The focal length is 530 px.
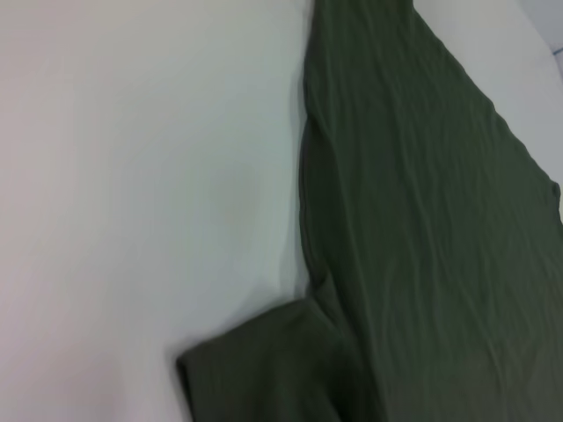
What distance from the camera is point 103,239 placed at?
0.692ft

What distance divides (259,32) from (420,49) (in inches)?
10.04

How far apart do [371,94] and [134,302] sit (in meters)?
0.286

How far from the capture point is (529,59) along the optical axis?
35.80 inches

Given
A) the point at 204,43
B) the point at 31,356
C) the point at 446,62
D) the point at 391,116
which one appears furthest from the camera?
the point at 446,62

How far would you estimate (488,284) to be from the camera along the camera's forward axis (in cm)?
46.8

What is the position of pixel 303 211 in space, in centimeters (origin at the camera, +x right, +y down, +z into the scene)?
(1.6, -0.1, 30.8)

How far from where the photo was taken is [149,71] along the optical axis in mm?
261

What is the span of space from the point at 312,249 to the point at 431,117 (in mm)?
266

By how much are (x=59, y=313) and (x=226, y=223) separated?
9.5cm

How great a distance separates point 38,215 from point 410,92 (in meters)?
0.375

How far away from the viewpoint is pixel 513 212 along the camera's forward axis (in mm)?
582

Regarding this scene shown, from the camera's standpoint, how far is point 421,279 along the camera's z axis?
38.6cm

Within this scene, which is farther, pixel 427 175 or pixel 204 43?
pixel 427 175

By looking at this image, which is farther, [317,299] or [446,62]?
[446,62]

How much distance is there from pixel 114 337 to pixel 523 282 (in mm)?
450

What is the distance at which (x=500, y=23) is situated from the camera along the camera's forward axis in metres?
0.842

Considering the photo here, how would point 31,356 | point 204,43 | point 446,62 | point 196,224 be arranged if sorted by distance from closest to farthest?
point 31,356
point 196,224
point 204,43
point 446,62

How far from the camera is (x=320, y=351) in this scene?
27.3 centimetres

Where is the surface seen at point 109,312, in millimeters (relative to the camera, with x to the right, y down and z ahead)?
(-62, 37, 202)

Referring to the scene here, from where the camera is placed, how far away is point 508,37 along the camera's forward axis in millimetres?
850

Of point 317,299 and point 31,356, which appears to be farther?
point 317,299

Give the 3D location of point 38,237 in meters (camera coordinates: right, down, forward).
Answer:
(-0.084, 0.009, 0.192)
